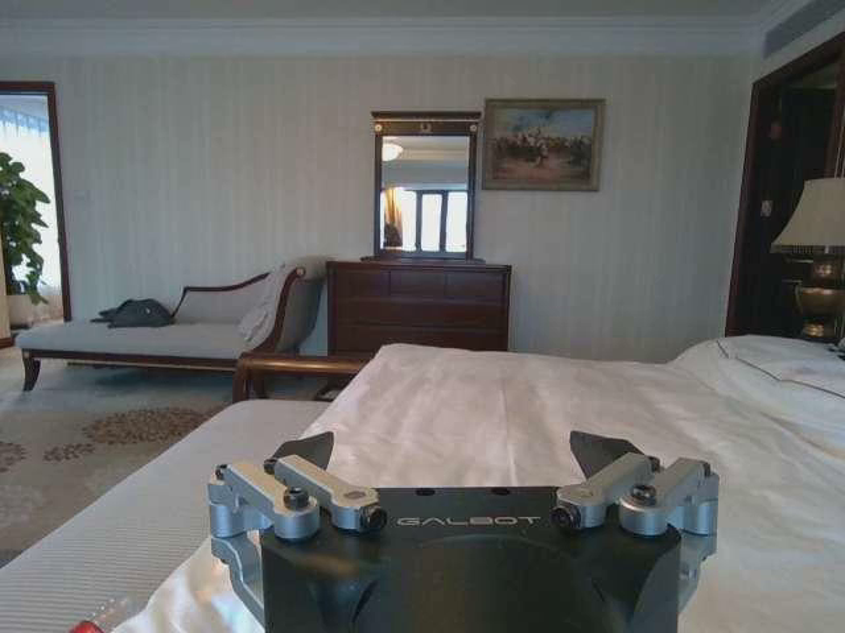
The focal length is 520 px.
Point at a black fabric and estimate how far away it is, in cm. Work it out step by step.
Position in the image: (136, 313)
Edges: (99, 314), (168, 312)
Apparent size = √((168 - 99)² + (314 - 312)²) = 69 px
Actual size ≈ 50.7 cm
Distance from the camera = focal length · actual size / apparent size = 520 · 50.7 / 69 = 382.1 cm
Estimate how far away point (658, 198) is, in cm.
353.3
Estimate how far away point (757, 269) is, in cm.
340.4
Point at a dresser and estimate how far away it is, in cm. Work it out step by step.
Position in the image: (444, 303)
Edges: (329, 307), (508, 307)
Apparent size = 508 - 329 = 179 px
Actual size ≈ 113.1 cm
Distance from the camera = focal length · actual size / apparent size = 520 · 113.1 / 179 = 328.6 cm
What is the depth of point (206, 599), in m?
0.52
